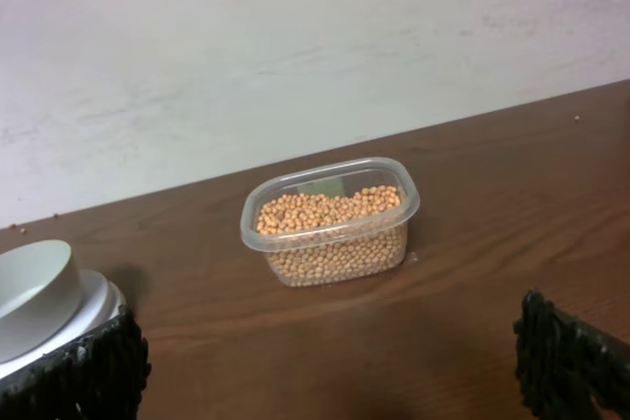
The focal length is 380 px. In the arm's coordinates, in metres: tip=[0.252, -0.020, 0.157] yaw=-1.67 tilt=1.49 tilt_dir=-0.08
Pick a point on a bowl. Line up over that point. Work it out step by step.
Bowl: at (5, 328)
Spot straight below the gripper: below the picture
Gap right in the picture ~ -0.260 m
Gap up in the picture ~ 0.130 m
Picture right, in the arm's axes = (cos(yaw), sin(yaw)) = (cos(-1.67), sin(-1.67)) = (-0.099, -0.995)
Picture up, in the arm's axes = (-sin(yaw), cos(yaw)) = (0.995, -0.099)
Move = gap right * picture right + gap up * picture up = -0.260 * (-0.099, -0.995) + 0.130 * (0.995, -0.099) = (0.155, 0.246) m
Target = tip + move = (0.252, -0.020) + (0.155, 0.246) = (0.407, 0.226) m
Distance to move = sqrt(0.155**2 + 0.246**2) = 0.291 m
Lined up before moving (within 0.02 m)? 0.291 >= 0.02, so no
